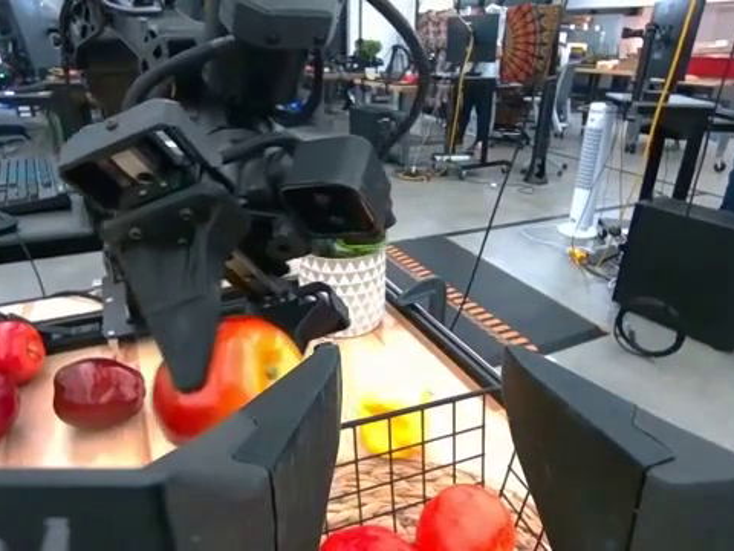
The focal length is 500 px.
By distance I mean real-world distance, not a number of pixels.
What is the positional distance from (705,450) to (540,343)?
230.8cm

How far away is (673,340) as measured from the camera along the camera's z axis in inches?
86.51

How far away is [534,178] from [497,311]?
8.788 feet

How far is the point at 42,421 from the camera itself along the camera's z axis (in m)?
0.57

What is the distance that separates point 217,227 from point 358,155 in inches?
3.49

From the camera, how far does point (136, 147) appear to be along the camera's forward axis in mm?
206

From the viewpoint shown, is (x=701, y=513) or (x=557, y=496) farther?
(x=557, y=496)

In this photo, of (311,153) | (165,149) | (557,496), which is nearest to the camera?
(557,496)

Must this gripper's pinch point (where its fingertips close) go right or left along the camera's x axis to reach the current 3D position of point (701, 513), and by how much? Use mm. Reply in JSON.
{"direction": "right", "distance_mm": 20}

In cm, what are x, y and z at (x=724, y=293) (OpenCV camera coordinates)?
(154.5, 7.6, 207.7)

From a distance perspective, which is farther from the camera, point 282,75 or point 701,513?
point 282,75

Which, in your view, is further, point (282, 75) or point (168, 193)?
point (282, 75)

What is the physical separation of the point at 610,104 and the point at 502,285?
152.4 centimetres

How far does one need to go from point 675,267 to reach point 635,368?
523 millimetres

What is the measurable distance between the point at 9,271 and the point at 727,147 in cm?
560.4

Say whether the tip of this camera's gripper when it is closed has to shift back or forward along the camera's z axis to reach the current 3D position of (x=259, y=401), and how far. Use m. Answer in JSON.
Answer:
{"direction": "back", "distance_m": 0.030}

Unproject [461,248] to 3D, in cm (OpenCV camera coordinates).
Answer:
(60.7, -17.2, 317.2)

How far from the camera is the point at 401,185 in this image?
179.14 inches

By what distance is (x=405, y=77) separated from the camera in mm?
5019

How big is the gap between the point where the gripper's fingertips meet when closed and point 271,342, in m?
0.13

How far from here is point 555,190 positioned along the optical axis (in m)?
4.58

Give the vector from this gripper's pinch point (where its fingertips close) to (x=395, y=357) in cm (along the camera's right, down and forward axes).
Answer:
(2.6, 9.5, 58.2)

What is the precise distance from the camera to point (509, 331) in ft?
7.60

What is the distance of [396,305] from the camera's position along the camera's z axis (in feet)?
2.61

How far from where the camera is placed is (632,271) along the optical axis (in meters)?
2.35

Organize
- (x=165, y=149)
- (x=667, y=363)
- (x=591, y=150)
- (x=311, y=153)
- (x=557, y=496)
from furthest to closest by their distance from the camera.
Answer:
(x=591, y=150)
(x=667, y=363)
(x=311, y=153)
(x=165, y=149)
(x=557, y=496)

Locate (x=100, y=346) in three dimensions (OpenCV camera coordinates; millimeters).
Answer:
(-375, 100, 705)
